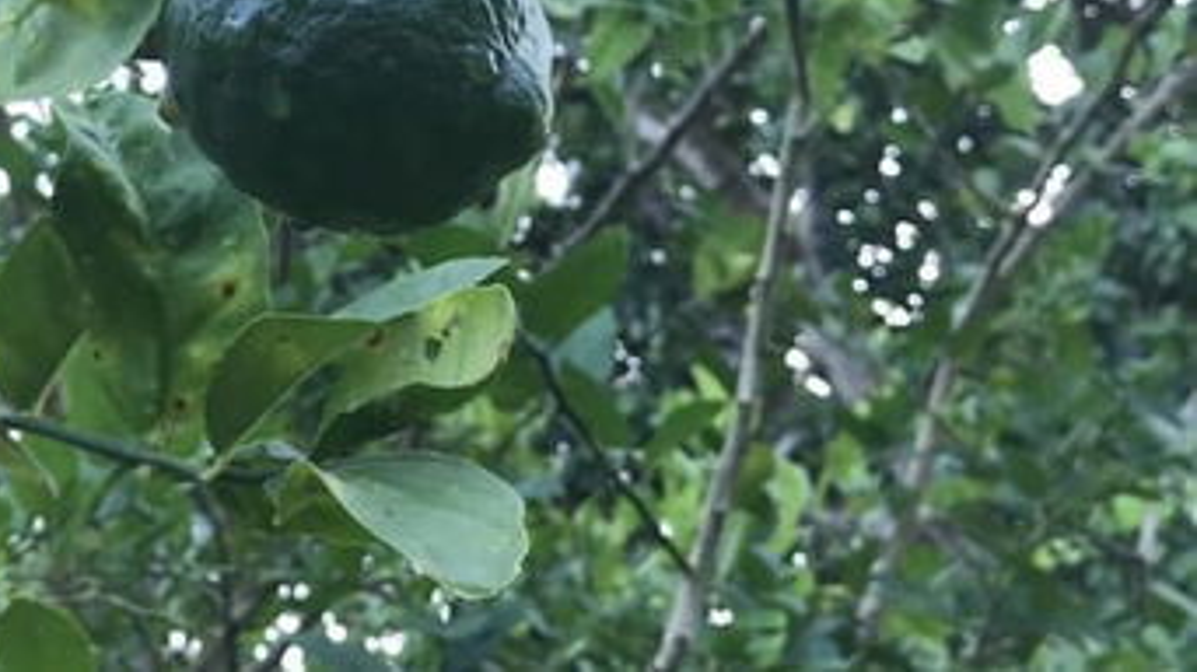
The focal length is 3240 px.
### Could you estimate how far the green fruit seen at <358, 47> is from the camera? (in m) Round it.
Looks like 0.57 metres.

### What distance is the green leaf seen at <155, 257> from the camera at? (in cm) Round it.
63 centimetres.

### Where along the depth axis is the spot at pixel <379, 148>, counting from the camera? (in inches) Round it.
Around 22 inches.

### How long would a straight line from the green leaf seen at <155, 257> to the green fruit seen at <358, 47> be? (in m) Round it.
My estimate is 0.08 metres.

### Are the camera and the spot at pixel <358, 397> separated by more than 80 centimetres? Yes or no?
no

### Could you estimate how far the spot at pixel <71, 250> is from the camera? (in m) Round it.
Roughly 0.63 metres.

